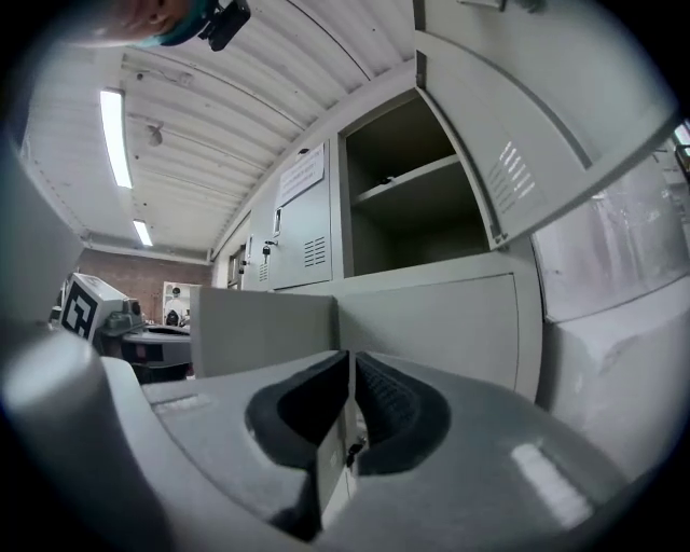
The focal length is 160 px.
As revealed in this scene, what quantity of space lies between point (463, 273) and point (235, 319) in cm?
25.1

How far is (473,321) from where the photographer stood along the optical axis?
170mm

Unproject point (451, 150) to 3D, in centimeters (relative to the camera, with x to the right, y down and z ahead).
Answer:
(34.8, -41.3, 41.2)

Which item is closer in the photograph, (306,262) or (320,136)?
(306,262)

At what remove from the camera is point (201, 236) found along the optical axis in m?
2.996

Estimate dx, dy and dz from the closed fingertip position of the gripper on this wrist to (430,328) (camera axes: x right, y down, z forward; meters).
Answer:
(0.121, 0.021, 0.095)

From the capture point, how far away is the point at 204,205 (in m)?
2.027

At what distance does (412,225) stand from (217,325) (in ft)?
1.842

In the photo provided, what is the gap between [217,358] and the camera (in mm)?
87

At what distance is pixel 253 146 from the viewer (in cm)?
129.7

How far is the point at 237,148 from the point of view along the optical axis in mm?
1268

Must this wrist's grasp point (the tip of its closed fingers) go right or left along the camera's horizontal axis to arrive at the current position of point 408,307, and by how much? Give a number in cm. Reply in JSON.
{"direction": "right", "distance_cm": 9.5}

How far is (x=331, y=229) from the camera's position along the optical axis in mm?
347

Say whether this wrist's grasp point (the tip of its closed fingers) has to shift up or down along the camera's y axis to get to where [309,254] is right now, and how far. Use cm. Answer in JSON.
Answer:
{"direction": "up", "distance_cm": 9.8}

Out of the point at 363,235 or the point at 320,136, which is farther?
the point at 320,136

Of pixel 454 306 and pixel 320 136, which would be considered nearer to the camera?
pixel 454 306

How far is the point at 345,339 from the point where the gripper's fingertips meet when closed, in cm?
18.8

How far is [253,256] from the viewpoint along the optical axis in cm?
62.9

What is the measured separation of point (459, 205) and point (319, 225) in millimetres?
390

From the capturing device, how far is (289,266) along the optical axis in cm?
42.6

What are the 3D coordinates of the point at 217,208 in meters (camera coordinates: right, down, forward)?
(-2.171, -1.090, 2.196)

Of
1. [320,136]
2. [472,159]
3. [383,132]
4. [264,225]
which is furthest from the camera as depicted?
[320,136]

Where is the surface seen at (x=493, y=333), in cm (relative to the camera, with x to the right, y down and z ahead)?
(17.9, 7.4, 15.3)

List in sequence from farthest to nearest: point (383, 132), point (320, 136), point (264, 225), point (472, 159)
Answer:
1. point (320, 136)
2. point (264, 225)
3. point (383, 132)
4. point (472, 159)

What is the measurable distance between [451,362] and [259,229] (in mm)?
739

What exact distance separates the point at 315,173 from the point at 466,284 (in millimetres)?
443

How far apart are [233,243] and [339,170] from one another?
11.579 feet
